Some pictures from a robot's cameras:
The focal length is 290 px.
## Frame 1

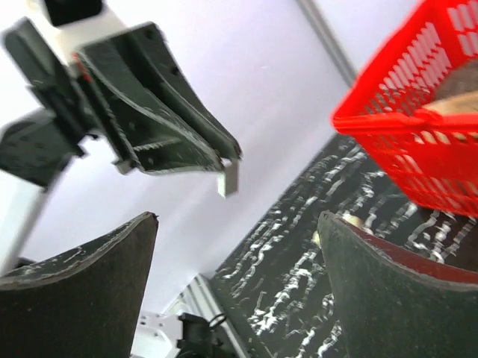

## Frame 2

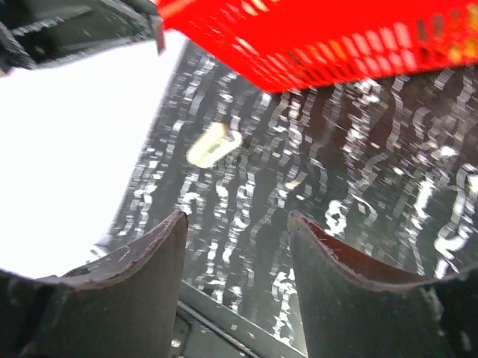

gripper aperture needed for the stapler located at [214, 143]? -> Around 0.059 m across.
